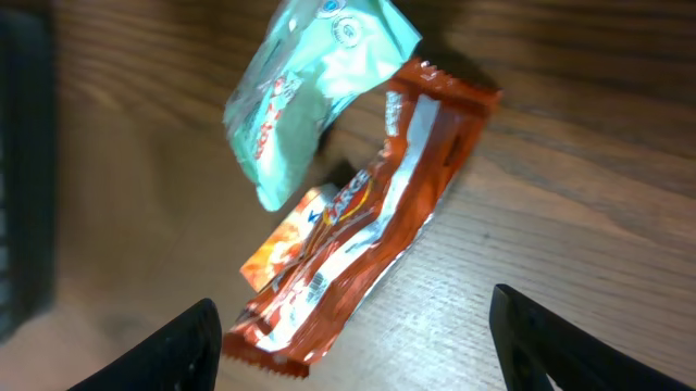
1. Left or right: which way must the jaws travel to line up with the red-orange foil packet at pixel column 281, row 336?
left
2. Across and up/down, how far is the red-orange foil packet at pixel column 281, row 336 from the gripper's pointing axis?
left by 3.1 cm and down by 6.1 cm
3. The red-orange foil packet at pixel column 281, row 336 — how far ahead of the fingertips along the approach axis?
around 5.3 cm
